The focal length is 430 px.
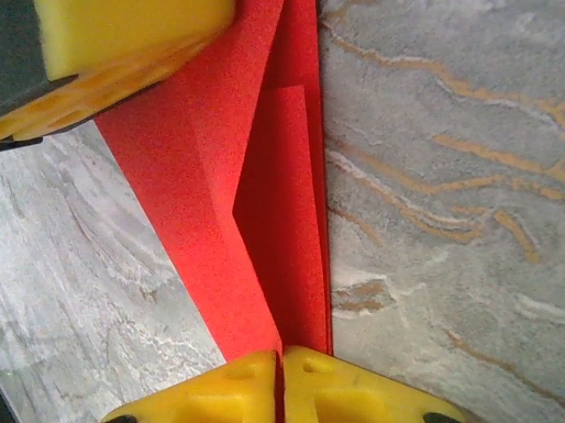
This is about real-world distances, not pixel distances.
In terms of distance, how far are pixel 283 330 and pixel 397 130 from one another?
4.9 centimetres

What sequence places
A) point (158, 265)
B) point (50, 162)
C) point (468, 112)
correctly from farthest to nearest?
point (50, 162) → point (158, 265) → point (468, 112)

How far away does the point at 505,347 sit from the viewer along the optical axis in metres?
0.064

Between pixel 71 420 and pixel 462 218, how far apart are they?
0.786ft

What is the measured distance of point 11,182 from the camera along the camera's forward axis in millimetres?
251

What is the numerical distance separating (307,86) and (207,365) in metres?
0.085

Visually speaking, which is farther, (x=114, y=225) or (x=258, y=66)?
(x=114, y=225)

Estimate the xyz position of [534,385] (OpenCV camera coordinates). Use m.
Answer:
(0.036, 0.025, 0.062)

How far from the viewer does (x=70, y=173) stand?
18.1 centimetres

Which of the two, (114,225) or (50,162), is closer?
(114,225)

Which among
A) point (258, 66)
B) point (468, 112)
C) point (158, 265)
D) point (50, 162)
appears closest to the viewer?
point (468, 112)

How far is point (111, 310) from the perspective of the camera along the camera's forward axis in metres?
0.168

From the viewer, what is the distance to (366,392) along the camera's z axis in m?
0.071

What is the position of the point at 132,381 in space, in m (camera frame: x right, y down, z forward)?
(-0.058, 0.065, 0.164)

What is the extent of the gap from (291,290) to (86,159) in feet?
0.381

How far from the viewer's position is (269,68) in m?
0.085

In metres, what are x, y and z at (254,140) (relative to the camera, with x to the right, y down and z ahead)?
(-0.006, -0.015, 0.090)

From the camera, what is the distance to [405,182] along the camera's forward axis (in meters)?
0.072

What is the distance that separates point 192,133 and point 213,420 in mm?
67

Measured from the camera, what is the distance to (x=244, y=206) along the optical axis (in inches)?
3.76

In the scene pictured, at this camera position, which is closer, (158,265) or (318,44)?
(318,44)

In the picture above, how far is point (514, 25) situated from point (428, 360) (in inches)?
2.11

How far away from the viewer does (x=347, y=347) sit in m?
0.086
